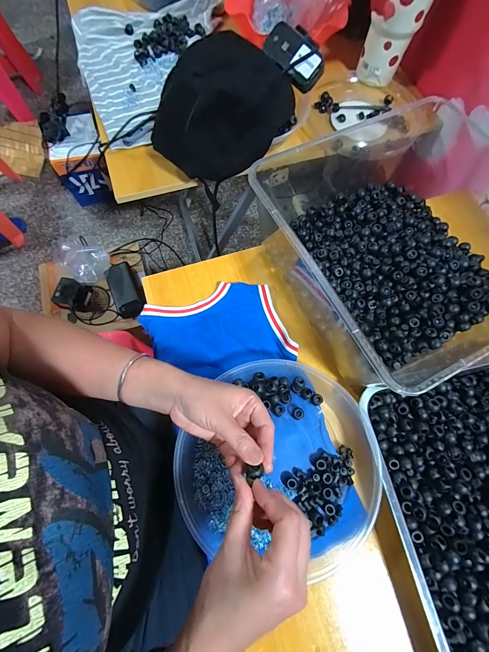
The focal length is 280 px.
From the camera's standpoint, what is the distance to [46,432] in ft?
0.650

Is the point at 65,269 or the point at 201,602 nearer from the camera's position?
the point at 201,602

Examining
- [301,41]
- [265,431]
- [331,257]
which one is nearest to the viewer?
[265,431]

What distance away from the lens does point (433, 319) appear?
37.6cm

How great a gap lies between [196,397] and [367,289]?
0.939 feet

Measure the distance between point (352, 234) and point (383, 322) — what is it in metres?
0.151

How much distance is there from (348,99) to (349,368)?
21.79 inches

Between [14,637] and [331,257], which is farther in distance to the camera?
[331,257]

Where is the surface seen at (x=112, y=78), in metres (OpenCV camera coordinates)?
(-0.261, -0.488, 0.563)

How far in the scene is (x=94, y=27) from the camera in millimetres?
626

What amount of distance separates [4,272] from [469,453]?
4.952 feet

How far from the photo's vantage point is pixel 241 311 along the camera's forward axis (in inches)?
16.60

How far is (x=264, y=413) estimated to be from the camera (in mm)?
279

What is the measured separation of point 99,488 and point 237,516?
11.6 centimetres

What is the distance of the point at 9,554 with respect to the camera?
16.6 centimetres

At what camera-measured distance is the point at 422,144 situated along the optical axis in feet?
2.049

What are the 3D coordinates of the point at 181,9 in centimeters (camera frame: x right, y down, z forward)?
(-14.3, -71.2, 64.6)

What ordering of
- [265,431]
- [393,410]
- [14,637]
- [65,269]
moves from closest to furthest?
1. [14,637]
2. [265,431]
3. [393,410]
4. [65,269]

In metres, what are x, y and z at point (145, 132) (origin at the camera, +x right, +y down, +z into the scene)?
(-0.170, -0.330, 0.487)

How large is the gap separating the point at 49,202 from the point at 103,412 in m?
1.301

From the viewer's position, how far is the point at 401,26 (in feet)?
1.734

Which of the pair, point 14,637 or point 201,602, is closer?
point 14,637

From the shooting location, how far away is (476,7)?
0.508m
